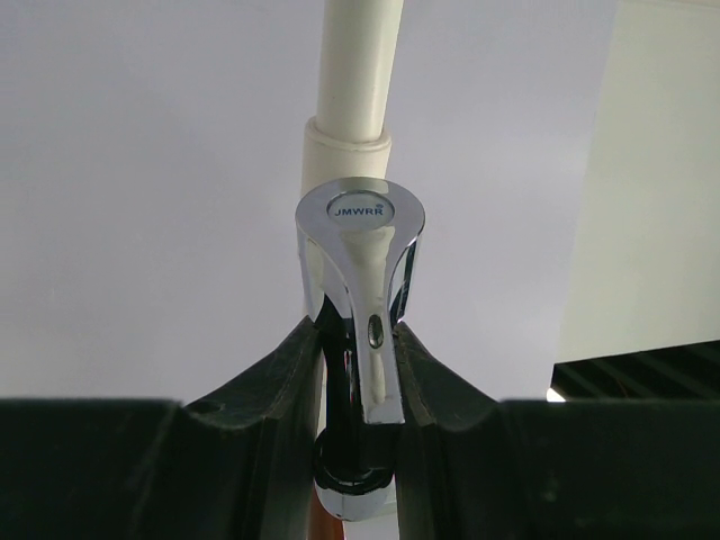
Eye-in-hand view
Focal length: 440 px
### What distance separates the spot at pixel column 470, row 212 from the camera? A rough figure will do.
71 centimeters

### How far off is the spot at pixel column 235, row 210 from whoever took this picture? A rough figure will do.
62 centimeters

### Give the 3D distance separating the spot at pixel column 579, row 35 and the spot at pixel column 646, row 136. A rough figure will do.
33 centimeters

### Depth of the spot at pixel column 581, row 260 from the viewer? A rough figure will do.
94 centimeters

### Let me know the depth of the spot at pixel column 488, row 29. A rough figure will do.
62 centimeters

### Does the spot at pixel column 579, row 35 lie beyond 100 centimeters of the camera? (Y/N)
N

